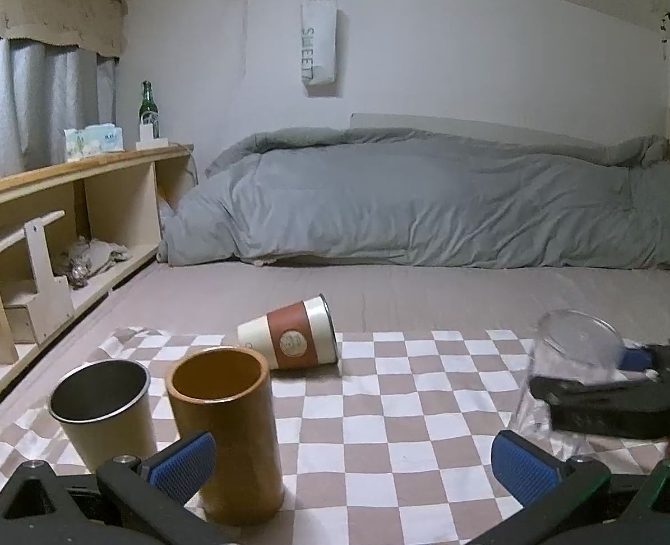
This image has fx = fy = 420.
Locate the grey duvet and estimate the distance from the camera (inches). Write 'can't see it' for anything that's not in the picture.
x=439, y=201, 44 in
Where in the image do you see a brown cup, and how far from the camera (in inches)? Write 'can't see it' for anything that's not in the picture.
x=229, y=437, 9 in
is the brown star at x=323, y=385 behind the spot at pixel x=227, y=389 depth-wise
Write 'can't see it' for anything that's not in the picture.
can't see it
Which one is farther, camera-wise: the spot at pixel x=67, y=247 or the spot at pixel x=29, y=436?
The spot at pixel x=67, y=247 is more distant.
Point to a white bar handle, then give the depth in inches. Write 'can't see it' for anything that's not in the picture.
can't see it
